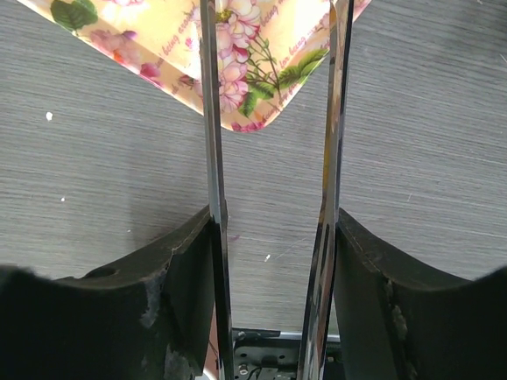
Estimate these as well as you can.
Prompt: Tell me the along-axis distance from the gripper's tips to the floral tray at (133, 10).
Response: 0.098 meters.

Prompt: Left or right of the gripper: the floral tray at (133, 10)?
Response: Left.

